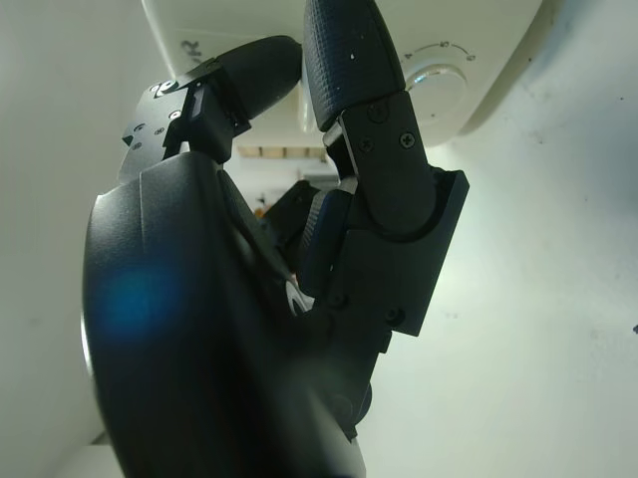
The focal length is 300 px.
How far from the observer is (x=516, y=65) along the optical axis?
137 mm

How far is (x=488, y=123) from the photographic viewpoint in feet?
0.525

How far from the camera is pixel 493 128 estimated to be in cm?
15.5

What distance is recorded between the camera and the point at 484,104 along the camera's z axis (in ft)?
0.533

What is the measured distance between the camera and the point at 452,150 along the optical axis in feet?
0.646

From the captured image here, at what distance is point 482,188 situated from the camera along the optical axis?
165 millimetres

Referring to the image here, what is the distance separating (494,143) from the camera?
0.510 feet

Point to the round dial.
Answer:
(436, 78)
